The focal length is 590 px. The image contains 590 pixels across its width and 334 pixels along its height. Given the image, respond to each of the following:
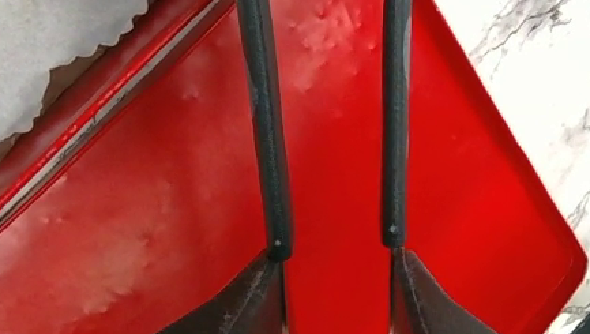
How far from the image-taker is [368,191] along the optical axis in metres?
0.248

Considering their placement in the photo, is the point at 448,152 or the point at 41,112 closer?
the point at 41,112

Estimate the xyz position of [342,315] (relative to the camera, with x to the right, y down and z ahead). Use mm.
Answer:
(22, 66, 262)

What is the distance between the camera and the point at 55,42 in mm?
183

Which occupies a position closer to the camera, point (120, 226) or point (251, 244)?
point (120, 226)

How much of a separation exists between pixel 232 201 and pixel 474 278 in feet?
0.464

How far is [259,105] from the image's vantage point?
12.3 cm

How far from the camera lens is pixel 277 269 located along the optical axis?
0.422 ft

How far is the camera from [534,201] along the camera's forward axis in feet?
0.964

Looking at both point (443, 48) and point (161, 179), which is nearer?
point (161, 179)

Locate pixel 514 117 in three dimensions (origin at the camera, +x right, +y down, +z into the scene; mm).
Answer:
(106, -24, 275)

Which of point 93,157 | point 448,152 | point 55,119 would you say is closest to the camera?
point 55,119

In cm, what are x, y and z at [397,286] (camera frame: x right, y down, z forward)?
(2.0, 2.4, 11.5)

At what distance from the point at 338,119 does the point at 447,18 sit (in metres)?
0.065

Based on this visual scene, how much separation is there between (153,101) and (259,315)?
0.116 m

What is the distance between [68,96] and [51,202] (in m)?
0.048

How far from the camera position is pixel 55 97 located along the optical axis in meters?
0.165

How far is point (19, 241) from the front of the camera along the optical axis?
0.197 metres

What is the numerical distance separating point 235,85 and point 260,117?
91 millimetres

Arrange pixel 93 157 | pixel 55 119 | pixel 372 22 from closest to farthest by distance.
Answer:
pixel 55 119 → pixel 93 157 → pixel 372 22

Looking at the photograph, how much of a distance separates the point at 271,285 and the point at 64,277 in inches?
4.50

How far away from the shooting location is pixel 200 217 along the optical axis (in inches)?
8.67

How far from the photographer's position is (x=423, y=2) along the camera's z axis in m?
0.229
